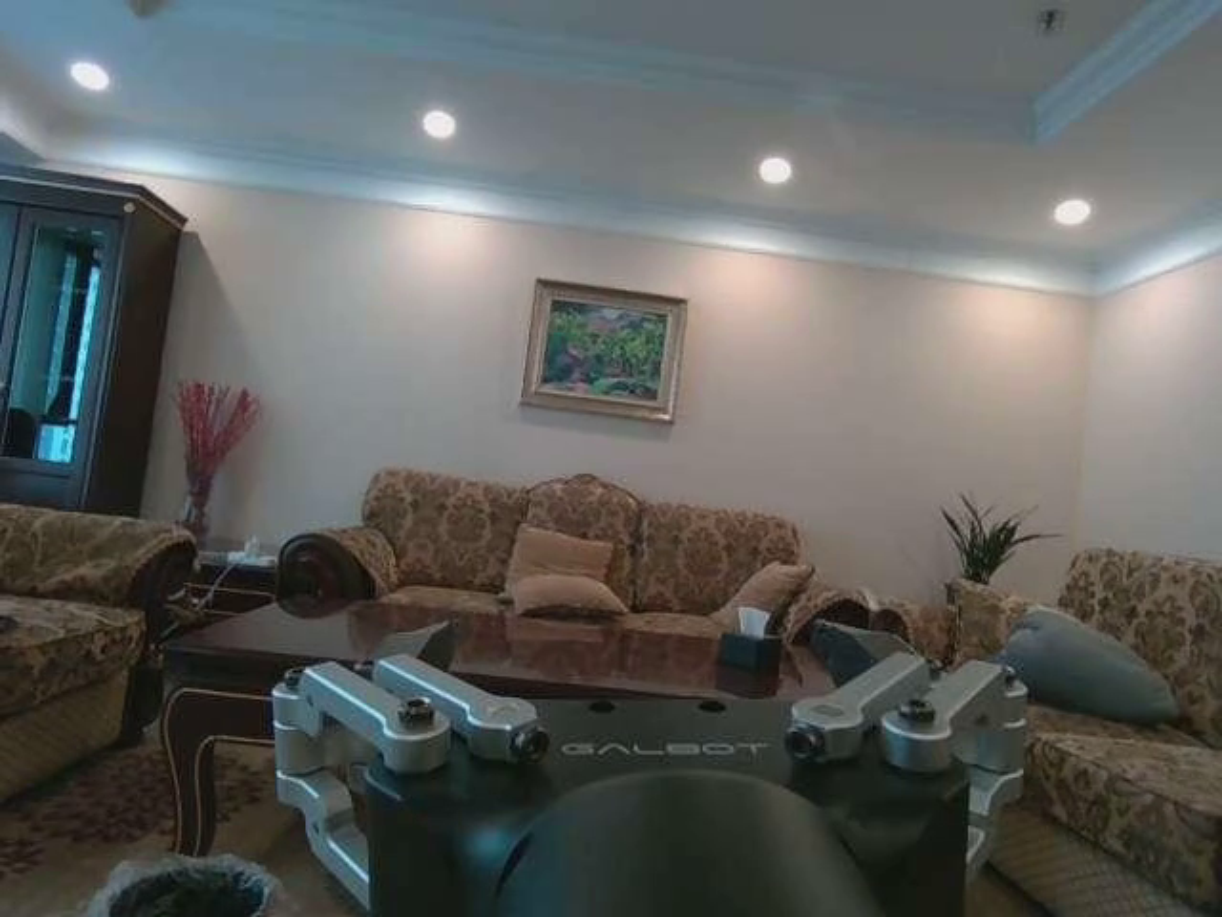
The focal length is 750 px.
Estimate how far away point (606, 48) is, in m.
2.904
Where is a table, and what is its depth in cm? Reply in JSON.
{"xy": [480, 648], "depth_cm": 188.3}
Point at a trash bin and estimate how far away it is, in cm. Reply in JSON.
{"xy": [182, 887], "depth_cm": 116.0}
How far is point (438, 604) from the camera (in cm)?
303.3
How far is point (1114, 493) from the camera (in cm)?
368.9
